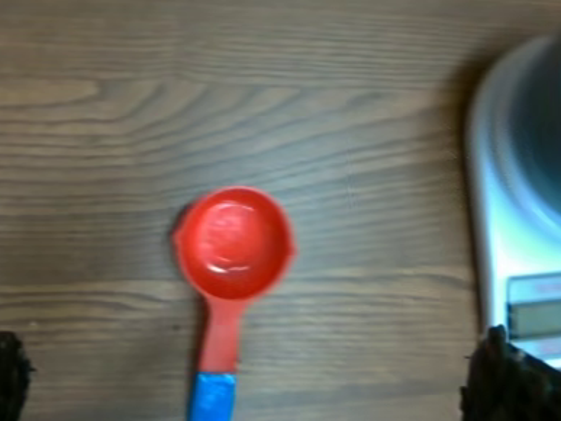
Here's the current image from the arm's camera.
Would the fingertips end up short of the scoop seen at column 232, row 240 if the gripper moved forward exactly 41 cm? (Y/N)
N
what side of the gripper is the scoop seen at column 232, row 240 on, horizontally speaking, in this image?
left
